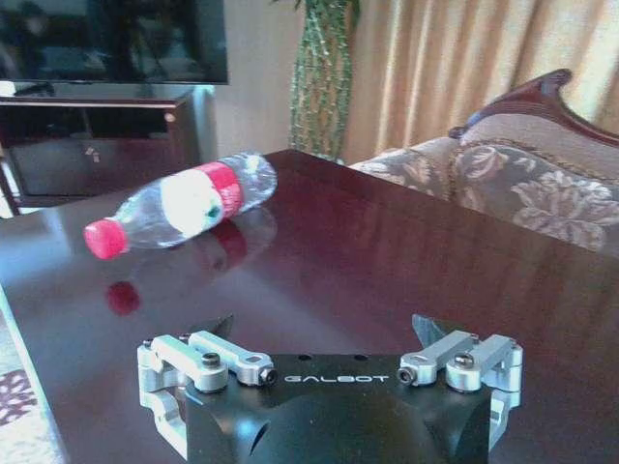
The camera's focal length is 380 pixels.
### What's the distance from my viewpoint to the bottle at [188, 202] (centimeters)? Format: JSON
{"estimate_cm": 35.8}

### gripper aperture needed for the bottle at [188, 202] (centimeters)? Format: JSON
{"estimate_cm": 6.1}

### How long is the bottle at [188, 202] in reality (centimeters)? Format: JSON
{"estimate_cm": 20.3}

